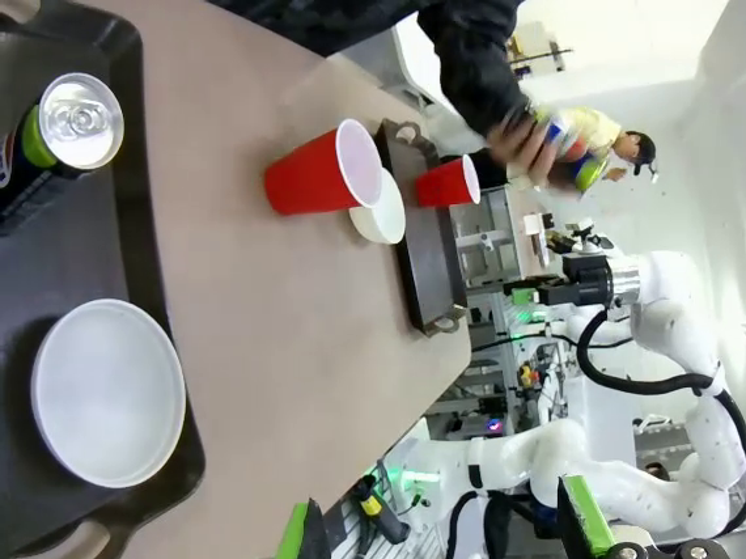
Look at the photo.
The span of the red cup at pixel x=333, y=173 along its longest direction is 0.133 meters.
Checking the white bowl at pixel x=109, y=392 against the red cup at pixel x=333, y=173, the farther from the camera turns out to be the red cup.
